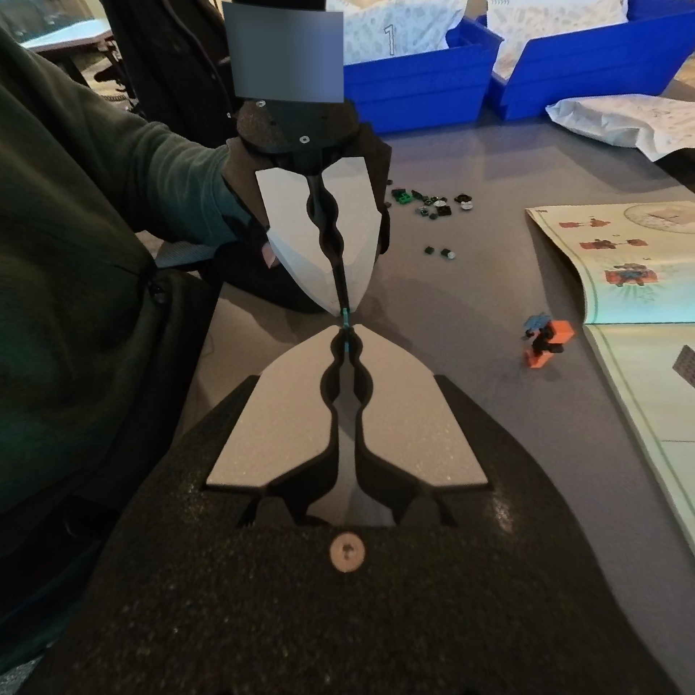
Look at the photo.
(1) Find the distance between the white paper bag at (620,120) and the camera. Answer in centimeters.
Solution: From where the picture was taken, the white paper bag at (620,120) is about 38.2 centimeters away.
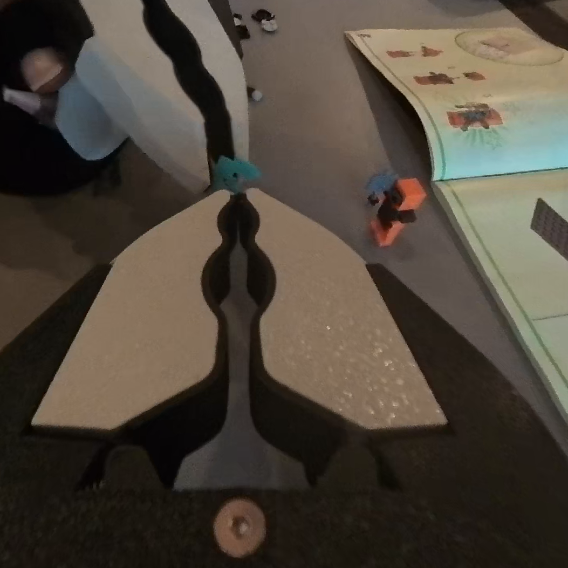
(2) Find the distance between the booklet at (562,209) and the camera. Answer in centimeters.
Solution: From where the picture was taken, the booklet at (562,209) is about 29.4 centimeters away.
